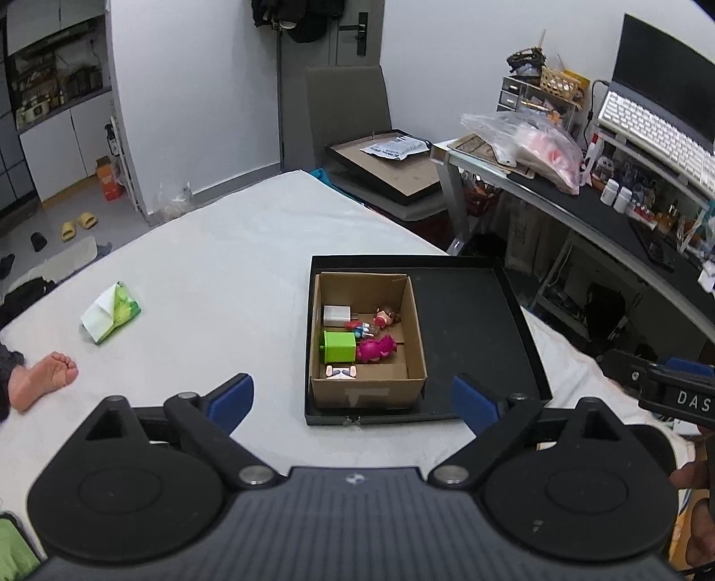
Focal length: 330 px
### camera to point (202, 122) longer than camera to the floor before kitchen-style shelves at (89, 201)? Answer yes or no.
No.

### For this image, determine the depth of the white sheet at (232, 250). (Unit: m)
Around 0.724 m.

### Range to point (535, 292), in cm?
Around 114.2 cm.

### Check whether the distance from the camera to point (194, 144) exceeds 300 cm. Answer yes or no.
No.

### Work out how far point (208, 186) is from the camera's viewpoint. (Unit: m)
Around 1.705 m.

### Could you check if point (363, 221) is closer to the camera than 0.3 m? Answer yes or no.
No.

